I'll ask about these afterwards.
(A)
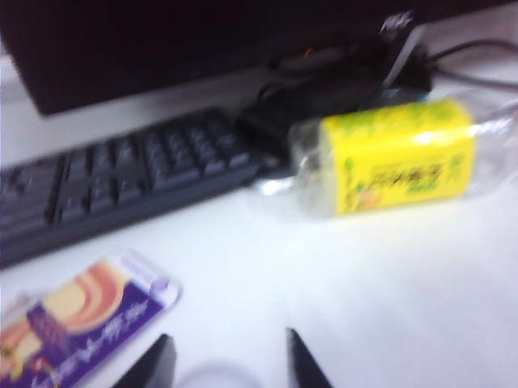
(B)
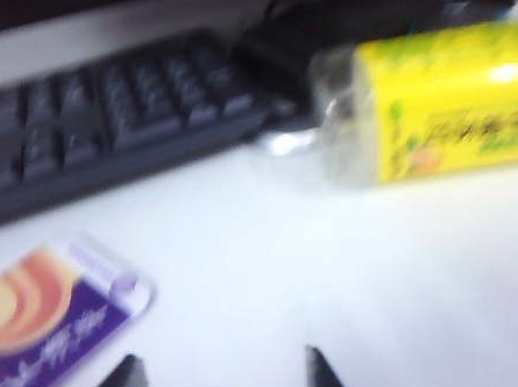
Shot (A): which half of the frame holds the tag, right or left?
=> right
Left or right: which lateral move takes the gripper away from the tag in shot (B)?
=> left
